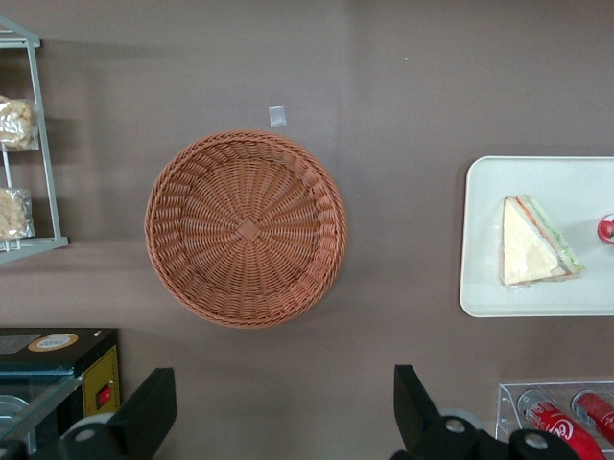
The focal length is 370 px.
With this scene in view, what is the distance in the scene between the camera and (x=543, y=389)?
642 millimetres

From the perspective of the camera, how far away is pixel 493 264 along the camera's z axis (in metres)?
0.61

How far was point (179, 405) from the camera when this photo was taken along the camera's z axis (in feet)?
2.09

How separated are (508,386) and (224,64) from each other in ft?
2.33

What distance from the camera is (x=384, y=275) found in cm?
61.3

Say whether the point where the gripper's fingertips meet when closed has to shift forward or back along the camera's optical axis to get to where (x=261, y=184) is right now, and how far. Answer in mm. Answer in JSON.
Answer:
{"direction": "forward", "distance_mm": 413}

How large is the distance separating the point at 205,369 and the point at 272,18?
0.57 meters

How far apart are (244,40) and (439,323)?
550 mm

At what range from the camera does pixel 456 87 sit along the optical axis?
576 mm

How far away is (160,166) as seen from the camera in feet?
1.91

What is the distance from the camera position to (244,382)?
63.4 centimetres

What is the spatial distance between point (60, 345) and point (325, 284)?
0.41 m

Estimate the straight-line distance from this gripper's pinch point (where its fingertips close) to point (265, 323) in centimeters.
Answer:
40.9

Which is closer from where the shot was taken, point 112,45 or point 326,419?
point 112,45

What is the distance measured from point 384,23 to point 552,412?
664mm

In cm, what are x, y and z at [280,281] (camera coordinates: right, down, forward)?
(-4.7, 7.3, 59.7)

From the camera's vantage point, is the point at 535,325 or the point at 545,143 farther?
the point at 535,325

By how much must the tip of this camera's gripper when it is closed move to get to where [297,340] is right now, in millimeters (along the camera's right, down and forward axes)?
(-8, 124, 462)

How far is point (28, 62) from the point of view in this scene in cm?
55.6

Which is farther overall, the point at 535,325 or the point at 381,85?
the point at 535,325

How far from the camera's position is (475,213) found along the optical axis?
0.60m

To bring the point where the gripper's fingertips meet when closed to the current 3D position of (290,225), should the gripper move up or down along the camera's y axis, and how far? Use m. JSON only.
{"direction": "up", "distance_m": 0.068}

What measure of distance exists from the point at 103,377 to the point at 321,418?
1.188 feet

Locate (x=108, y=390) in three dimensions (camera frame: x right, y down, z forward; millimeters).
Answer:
(-320, 247, 588)

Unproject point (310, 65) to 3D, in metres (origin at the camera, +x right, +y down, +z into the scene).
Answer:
(0.001, -0.260, 0.567)
